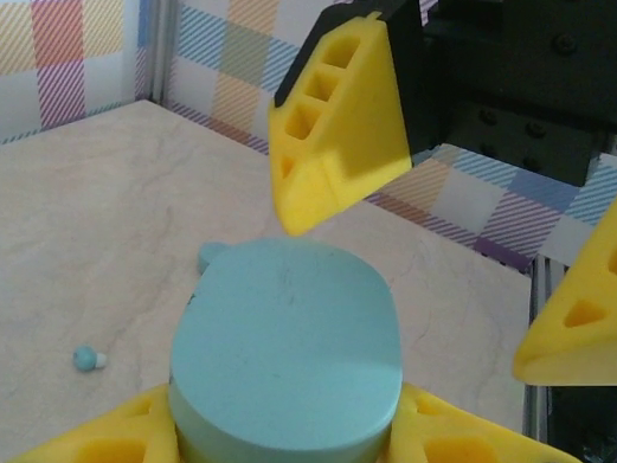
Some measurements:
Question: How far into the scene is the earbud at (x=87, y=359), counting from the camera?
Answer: 36.6 cm

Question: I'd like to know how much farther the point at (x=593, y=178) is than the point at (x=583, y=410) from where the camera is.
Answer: 22.2 cm

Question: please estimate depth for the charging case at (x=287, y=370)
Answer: 7.1 cm

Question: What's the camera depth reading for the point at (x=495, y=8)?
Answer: 14.4 cm

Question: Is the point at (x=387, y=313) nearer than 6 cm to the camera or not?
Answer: no

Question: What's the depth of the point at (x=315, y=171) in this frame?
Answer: 13.4 cm

